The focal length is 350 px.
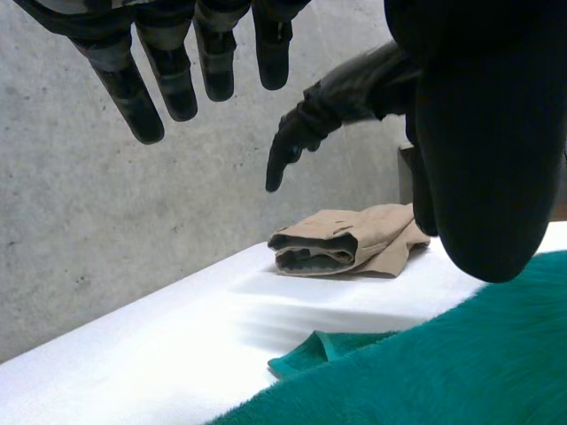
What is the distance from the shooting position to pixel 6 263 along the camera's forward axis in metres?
0.527

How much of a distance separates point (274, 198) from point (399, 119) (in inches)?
38.81

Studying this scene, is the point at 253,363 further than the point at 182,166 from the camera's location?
No

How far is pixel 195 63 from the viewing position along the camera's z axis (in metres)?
0.813

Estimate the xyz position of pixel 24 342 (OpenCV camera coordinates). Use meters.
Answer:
(-0.403, 0.197, 0.534)

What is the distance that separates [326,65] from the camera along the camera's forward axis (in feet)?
4.023

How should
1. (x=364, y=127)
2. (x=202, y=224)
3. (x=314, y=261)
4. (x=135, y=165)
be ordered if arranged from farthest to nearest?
(x=364, y=127) > (x=202, y=224) > (x=135, y=165) > (x=314, y=261)

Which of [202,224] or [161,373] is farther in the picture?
[202,224]

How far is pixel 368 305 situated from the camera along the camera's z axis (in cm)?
38.9

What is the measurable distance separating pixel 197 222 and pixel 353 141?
30.36 inches

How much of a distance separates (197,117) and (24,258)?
448 mm

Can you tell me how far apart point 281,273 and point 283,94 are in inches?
25.38

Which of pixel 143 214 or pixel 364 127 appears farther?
pixel 364 127

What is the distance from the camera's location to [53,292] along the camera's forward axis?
568mm

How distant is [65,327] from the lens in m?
0.576

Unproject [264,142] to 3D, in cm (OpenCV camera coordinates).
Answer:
(-5.5, -20.1, 96.5)

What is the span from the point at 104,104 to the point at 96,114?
1.05 inches

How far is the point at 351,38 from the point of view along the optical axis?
1.372 metres

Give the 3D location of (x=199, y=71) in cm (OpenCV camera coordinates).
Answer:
(-20.0, -34.2, 82.0)

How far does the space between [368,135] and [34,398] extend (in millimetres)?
1323

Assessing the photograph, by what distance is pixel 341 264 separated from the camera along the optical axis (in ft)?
1.634

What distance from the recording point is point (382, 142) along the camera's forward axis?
150.6 cm

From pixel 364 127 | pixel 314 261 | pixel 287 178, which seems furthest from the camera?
pixel 364 127
